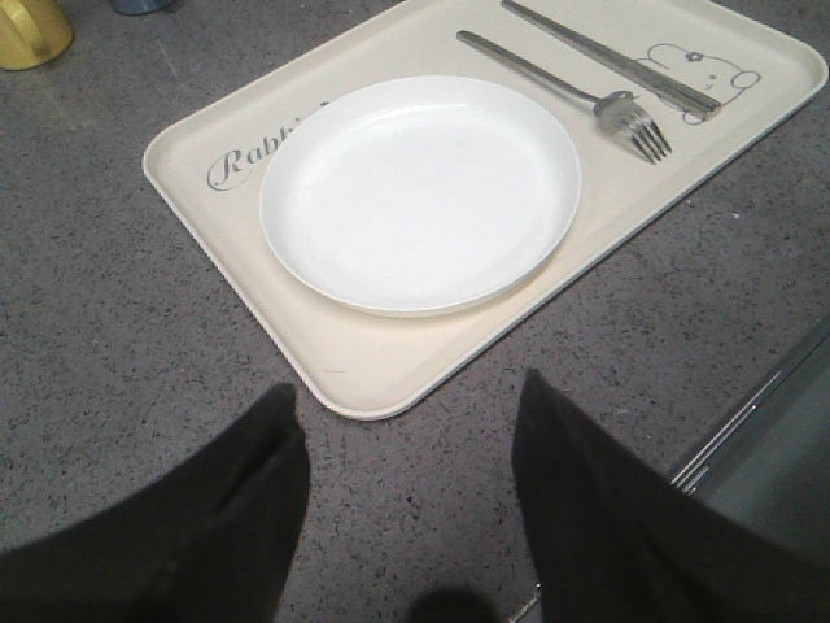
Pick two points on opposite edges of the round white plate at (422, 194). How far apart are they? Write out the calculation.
Real size ≈ 18.0 cm
Edges: (261, 195), (579, 195)
Apparent size = 579 - 261 = 318 px
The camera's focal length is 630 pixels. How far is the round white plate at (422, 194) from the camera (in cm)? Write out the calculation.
Distance = focal length * real size / apparent size = 630 * 18.0 / 318 = 35.7 cm
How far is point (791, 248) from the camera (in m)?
0.328
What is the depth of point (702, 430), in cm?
27.8
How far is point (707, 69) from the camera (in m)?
0.414
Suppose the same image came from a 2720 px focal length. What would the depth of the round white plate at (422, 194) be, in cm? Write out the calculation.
Distance = focal length * real size / apparent size = 2720 * 18.0 / 318 = 154.0 cm
